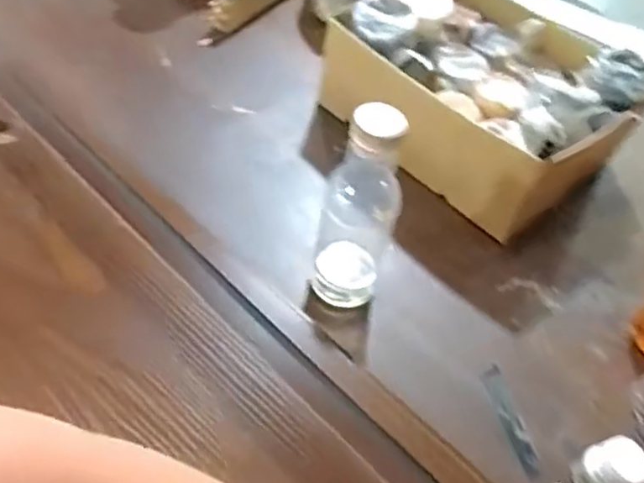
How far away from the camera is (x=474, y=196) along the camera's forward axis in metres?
0.69

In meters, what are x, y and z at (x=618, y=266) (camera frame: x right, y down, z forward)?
(0.320, 0.027, 0.675)

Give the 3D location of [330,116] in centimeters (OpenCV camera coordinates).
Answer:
(1.1, -16.0, 79.5)

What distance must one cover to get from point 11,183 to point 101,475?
0.36 metres

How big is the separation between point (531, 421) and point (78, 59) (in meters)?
0.69

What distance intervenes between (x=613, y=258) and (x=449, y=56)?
1.009ft

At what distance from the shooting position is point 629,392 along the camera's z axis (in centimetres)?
58.2

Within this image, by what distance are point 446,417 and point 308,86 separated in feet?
1.44

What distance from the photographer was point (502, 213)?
0.66 metres

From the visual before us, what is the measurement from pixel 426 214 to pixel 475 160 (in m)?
0.08

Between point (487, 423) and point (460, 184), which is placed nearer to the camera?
point (487, 423)

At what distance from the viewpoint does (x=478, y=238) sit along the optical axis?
2.274 ft

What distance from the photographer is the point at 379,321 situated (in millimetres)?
604

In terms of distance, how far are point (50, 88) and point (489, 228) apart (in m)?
0.57

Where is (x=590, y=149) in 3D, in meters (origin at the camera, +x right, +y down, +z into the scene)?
(0.270, -0.093, 0.623)

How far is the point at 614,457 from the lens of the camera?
49.0 centimetres

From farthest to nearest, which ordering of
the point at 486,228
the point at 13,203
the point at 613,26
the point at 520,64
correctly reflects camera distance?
1. the point at 613,26
2. the point at 520,64
3. the point at 486,228
4. the point at 13,203

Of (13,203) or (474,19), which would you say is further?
(474,19)

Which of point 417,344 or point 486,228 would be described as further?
point 486,228

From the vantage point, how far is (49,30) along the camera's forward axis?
820 mm

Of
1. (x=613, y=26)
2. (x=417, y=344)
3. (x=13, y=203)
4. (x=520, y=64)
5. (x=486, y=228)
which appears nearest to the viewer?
(x=13, y=203)

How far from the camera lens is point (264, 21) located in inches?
35.28

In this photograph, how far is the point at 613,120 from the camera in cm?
63.7
